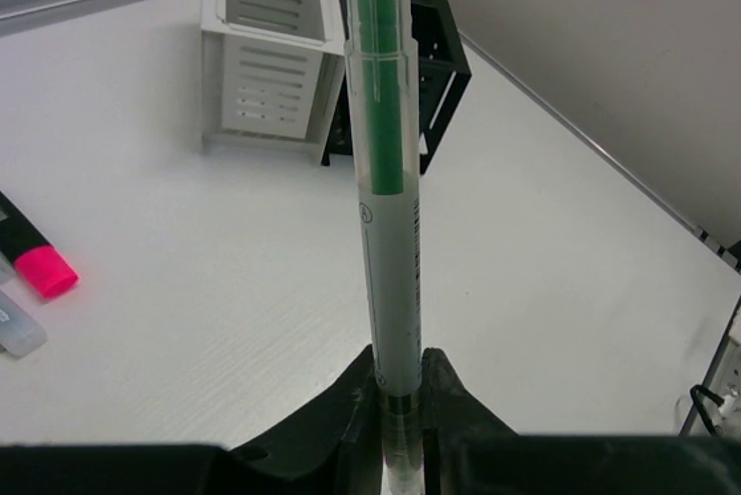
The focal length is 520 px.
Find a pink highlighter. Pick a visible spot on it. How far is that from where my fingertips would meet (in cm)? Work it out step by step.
Where the fingertips would meet: at (403, 357), depth ≈ 14.9 cm
Pink highlighter: at (20, 243), depth ≈ 36.0 cm
Forward = object depth − fingertip depth = 36.0 − 14.9 = 21.1 cm
Right of the fingertips ≈ -27.8 cm
Down from the fingertips ≈ -5.6 cm
Total distance = √(forward² + right² + down²) = √(21.1² + (-27.8)² + (-5.6)²) = 35.3 cm
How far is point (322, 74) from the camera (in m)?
0.42
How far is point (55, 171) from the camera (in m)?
0.41
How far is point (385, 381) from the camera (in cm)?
11.0
